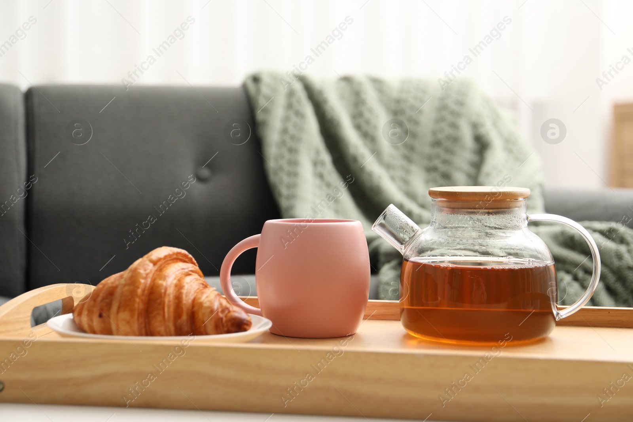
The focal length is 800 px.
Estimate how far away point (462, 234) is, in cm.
68.7
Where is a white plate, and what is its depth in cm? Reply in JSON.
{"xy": [232, 338], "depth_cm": 61.7}
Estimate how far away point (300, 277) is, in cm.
66.4
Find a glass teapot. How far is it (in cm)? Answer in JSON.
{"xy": [478, 267], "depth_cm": 64.8}
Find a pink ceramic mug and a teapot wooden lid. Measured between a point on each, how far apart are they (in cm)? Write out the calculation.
Pink ceramic mug: pixel (307, 276), depth ≈ 66.3 cm
Teapot wooden lid: pixel (478, 192), depth ≈ 64.7 cm
Offset in the image plane ≈ 15.5 cm
Depth offset = 66.3 - 64.7 = 1.6 cm
Straight-line distance = √(offset in the image plane² + depth offset²) = √(15.5² + 1.6²) = 15.6 cm
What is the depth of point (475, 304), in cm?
64.2
